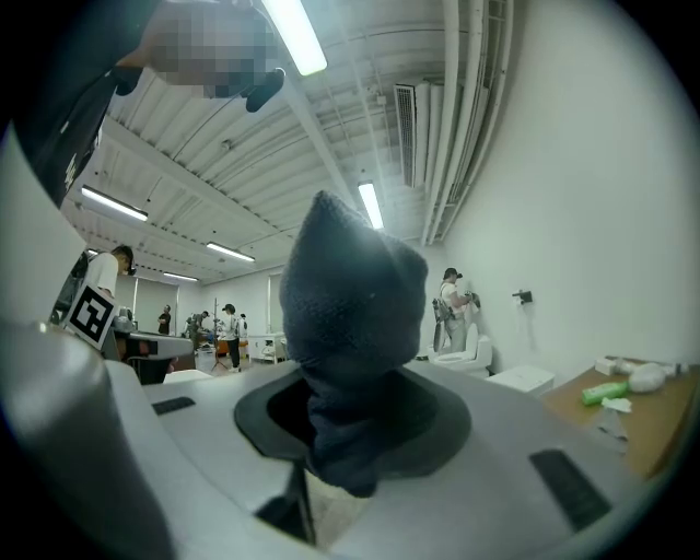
- Find the dark cloth and give the pixel.
= (x=350, y=317)
- For this image, determine the depth of point (x=497, y=246). In m, please. A rough figure will do.
= 1.4
- Range to point (x=416, y=137)? In m, please. A rough figure will do.
= 1.2
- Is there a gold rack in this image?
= nope
